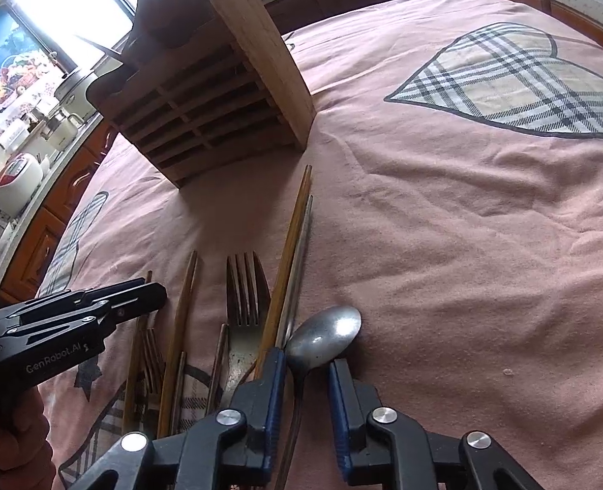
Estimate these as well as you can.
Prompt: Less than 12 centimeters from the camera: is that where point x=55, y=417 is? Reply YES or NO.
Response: NO

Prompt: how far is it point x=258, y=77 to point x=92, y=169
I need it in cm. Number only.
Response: 130.6

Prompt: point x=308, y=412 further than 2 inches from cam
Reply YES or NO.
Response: YES

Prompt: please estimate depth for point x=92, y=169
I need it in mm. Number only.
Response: 1117

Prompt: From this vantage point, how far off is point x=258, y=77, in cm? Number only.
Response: 17.9

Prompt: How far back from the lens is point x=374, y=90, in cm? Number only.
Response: 23.3

